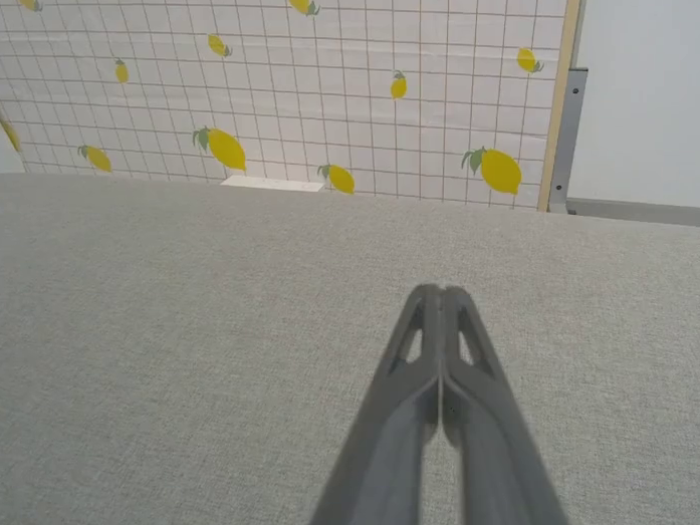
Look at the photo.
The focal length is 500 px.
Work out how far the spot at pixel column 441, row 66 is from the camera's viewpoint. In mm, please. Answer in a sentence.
The spot at pixel column 441, row 66 appears at a camera distance of 881mm.
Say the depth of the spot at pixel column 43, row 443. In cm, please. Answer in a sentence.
The spot at pixel column 43, row 443 is at a depth of 28.4cm.
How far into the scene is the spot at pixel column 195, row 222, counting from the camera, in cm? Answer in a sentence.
From the lens, the spot at pixel column 195, row 222 is about 47.3cm away.
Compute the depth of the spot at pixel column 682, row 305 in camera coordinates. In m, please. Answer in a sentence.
The depth of the spot at pixel column 682, row 305 is 0.327m.
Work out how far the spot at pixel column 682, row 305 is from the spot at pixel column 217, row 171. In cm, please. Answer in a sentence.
The vector from the spot at pixel column 682, row 305 to the spot at pixel column 217, row 171 has a length of 100.2cm.
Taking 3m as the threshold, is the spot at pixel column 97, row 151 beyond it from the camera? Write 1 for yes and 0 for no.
0
